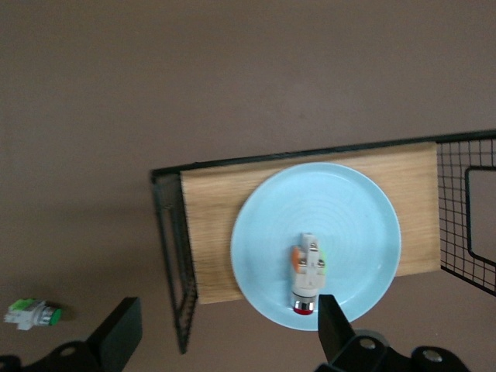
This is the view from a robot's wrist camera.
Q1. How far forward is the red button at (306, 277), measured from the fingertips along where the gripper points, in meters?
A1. Around 0.165 meters forward.

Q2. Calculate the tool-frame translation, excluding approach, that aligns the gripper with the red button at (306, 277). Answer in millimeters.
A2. The gripper should go 72 millimeters right and 50 millimeters down.

